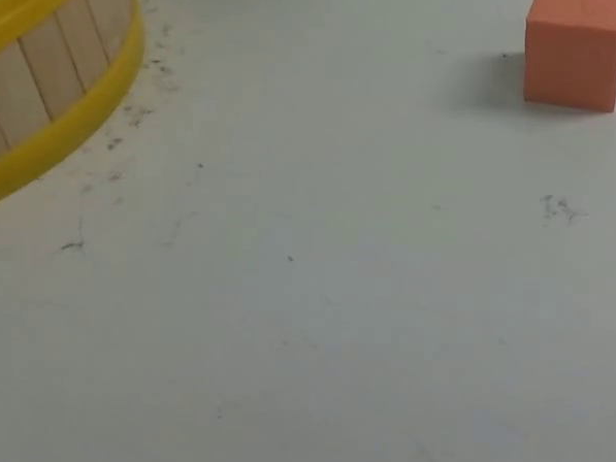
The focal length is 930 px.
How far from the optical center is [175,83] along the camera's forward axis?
387mm

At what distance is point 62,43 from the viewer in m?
0.34

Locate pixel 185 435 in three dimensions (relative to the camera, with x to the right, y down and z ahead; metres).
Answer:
(-0.034, 0.057, 0.270)

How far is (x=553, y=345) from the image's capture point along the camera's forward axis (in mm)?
271

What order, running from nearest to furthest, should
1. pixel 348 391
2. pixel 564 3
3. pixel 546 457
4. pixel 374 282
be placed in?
1. pixel 546 457
2. pixel 348 391
3. pixel 374 282
4. pixel 564 3

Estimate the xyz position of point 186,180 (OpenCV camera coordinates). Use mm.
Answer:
(-44, -18, 345)

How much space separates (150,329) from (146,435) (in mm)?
38

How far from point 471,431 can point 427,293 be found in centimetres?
5.1

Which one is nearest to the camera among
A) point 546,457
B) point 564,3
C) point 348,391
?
point 546,457

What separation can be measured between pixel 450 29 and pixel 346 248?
0.13 meters

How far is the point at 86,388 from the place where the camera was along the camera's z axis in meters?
0.29

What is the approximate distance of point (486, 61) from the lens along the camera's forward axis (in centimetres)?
36.8

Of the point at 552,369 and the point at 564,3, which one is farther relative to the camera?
the point at 564,3

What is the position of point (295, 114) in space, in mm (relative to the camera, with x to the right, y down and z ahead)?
(-5, -45, 362)

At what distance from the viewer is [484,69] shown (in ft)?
1.20

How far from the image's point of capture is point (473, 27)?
0.39 meters

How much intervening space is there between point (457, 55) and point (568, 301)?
13.4 centimetres

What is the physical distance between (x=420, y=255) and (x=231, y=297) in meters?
0.06

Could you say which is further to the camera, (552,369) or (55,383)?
(55,383)

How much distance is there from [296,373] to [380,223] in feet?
0.21

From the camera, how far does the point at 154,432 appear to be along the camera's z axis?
0.27 meters

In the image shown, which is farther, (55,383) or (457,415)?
(55,383)

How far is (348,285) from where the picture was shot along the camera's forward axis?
299 millimetres
